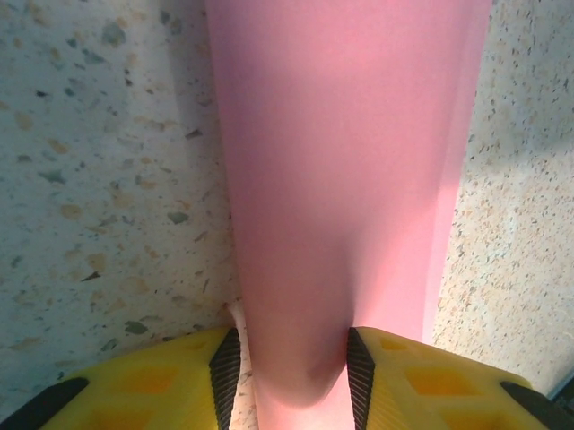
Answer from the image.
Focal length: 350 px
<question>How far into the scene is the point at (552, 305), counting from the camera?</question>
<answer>approximately 24.7 cm</answer>
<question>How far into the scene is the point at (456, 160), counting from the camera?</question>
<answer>approximately 12.4 cm</answer>
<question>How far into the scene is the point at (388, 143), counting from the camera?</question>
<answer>approximately 9.7 cm</answer>
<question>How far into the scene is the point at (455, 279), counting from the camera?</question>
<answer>approximately 15.2 cm</answer>
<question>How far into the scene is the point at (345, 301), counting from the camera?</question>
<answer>approximately 10.4 cm</answer>
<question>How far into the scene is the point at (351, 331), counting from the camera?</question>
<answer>approximately 8.7 cm</answer>
